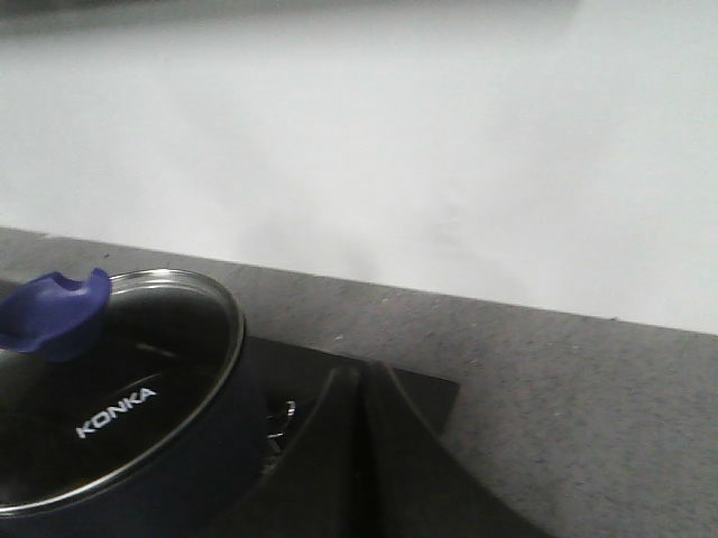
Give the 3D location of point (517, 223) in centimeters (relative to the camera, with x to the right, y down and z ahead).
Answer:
(13.0, -2.8, 46.3)

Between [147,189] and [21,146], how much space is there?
174 millimetres

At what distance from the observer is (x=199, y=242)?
635mm

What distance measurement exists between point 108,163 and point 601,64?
501 millimetres

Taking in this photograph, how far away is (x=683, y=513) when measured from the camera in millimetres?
330

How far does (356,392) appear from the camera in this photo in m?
0.098

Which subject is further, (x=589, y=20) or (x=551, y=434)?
(x=551, y=434)

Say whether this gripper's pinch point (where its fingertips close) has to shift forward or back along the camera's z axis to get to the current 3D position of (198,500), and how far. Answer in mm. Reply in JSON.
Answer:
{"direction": "forward", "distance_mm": 164}

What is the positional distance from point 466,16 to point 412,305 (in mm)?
256

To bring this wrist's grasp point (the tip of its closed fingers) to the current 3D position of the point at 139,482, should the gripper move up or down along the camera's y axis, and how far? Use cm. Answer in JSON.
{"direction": "down", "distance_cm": 6.9}

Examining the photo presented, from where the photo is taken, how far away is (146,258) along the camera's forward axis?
0.676 meters

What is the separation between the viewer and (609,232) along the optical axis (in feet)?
1.434

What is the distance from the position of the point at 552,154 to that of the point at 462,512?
1.284 feet

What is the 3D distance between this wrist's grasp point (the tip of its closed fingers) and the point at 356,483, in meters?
0.036

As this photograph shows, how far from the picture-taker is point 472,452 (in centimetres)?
38.7

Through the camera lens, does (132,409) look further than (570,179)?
No

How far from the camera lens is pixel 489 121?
1.380 feet

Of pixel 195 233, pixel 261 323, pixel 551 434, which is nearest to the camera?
pixel 551 434

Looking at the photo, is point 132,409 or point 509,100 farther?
point 509,100

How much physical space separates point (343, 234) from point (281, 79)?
0.522 feet

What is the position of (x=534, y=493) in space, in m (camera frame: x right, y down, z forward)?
(0.110, 0.152, 0.355)

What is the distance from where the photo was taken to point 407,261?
535 millimetres

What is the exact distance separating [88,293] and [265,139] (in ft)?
0.836

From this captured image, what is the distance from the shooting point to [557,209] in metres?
0.442

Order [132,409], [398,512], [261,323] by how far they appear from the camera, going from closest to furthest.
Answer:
1. [398,512]
2. [132,409]
3. [261,323]

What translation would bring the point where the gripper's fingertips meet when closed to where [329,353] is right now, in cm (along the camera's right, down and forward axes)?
(-3.1, 5.3, 36.6)

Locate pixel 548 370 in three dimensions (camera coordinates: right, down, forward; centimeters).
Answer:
(14.5, 8.9, 43.3)
